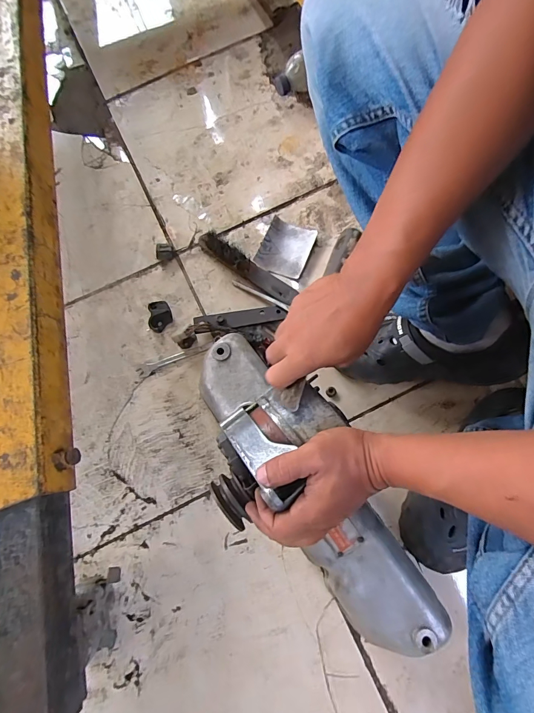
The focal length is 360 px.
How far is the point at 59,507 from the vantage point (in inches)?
17.18

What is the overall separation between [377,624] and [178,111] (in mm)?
946

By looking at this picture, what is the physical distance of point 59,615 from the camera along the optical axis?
1.314 feet

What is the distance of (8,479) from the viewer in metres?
0.411

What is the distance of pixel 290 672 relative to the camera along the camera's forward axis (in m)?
0.496

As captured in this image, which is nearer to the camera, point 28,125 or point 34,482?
point 34,482

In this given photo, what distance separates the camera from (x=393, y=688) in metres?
0.488

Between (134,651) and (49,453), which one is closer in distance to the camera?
(49,453)

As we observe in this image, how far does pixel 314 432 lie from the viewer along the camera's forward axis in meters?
0.359

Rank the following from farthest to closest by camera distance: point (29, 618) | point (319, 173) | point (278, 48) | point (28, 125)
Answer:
1. point (278, 48)
2. point (319, 173)
3. point (28, 125)
4. point (29, 618)

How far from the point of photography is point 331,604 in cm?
51.6

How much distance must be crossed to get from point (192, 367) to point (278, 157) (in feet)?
1.475

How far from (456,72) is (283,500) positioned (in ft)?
1.102

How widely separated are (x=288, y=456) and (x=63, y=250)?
2.008 ft

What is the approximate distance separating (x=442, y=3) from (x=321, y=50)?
0.317 feet

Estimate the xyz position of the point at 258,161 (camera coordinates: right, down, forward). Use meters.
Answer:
(-0.016, -0.383, 0.713)

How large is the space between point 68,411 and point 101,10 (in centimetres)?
92.3

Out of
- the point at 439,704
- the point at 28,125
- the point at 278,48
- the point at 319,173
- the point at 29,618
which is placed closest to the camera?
the point at 29,618

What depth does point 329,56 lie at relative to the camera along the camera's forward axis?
321 mm

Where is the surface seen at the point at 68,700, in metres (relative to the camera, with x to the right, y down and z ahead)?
(-0.214, 0.371, 0.392)

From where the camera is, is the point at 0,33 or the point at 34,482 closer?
the point at 34,482

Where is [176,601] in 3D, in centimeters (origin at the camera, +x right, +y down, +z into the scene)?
(-13.1, 35.2, 52.3)

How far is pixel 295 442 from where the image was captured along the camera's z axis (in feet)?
1.145
